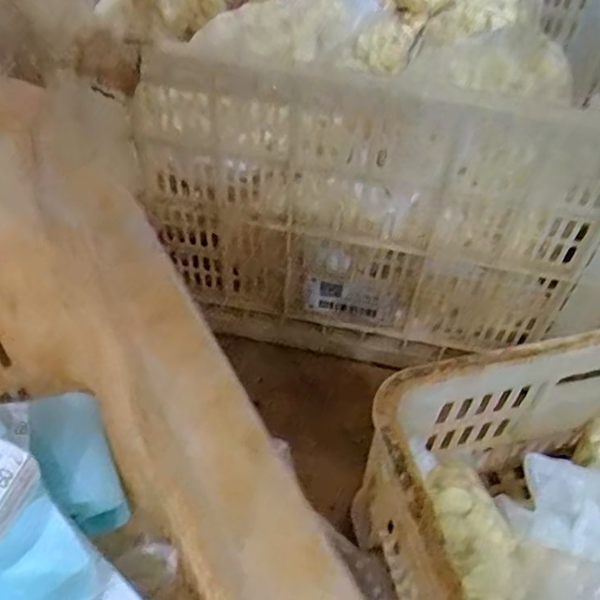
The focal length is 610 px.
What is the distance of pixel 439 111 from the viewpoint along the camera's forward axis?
1.340 feet

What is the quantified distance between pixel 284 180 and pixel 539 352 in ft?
0.767

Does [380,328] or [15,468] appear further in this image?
[380,328]

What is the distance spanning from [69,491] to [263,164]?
0.273 metres

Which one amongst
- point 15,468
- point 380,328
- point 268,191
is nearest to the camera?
point 15,468

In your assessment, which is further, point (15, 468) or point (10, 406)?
point (10, 406)

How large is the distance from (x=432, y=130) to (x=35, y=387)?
32.3 centimetres

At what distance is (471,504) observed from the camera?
0.451m

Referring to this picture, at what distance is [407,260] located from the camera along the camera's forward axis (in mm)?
522

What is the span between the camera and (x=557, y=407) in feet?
1.670

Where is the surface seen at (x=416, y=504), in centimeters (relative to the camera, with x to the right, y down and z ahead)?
(6.9, 12.0, 34.4)

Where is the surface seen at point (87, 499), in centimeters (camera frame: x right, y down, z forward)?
(-13.4, 12.8, 38.5)

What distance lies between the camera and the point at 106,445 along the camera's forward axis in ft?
1.284

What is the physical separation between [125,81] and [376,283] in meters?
0.262

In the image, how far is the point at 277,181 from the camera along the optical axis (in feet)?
1.617

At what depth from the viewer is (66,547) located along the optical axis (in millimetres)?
361

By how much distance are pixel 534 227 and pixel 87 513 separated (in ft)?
1.286

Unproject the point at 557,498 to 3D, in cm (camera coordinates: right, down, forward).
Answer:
(19.2, 14.8, 43.5)

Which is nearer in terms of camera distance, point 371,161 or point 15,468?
point 15,468

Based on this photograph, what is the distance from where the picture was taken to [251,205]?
1.682ft

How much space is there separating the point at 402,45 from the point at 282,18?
103mm

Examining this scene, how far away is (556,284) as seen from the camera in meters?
0.506

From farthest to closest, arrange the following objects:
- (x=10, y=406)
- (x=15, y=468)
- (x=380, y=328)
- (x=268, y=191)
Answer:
(x=380, y=328), (x=268, y=191), (x=10, y=406), (x=15, y=468)
